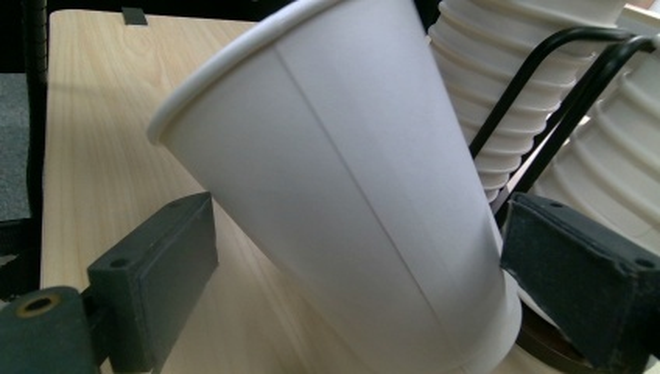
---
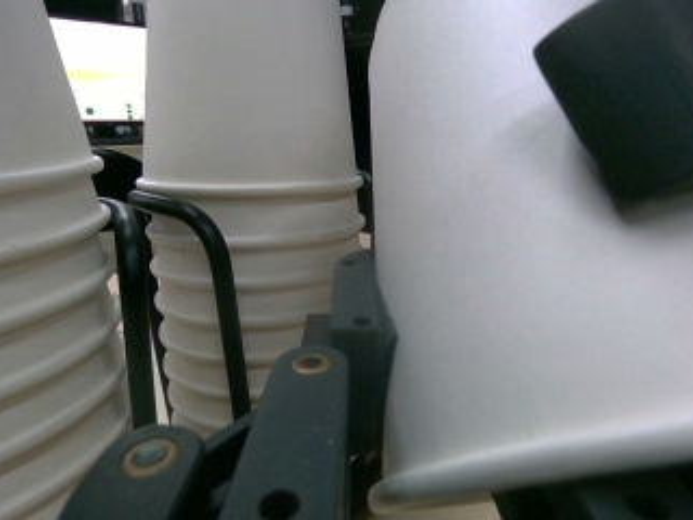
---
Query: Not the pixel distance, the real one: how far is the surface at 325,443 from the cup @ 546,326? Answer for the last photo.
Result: Roughly 3.3 cm.
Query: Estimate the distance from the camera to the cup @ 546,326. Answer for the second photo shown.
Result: Around 6.4 cm.
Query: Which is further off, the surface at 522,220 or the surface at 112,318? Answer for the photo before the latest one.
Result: The surface at 522,220 is the farther one.
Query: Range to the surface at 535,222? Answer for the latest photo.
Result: I'd estimate 6.9 cm.
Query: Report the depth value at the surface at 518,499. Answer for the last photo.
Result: Roughly 6.1 cm from the viewpoint.
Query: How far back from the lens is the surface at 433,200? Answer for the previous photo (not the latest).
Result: Approximately 7.6 cm.
